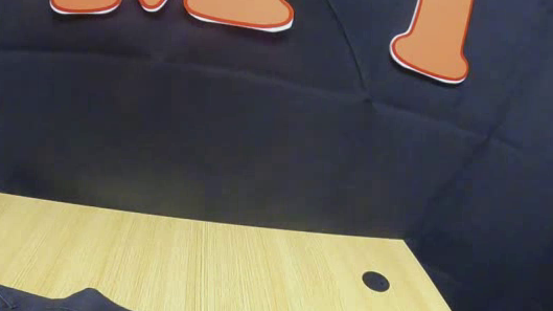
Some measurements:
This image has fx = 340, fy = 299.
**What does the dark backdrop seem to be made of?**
Creased fabric or cloth

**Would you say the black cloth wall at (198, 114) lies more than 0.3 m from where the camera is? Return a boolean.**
True

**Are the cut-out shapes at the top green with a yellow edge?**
No, they're orange with red and white edges

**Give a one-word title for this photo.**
Tabletop

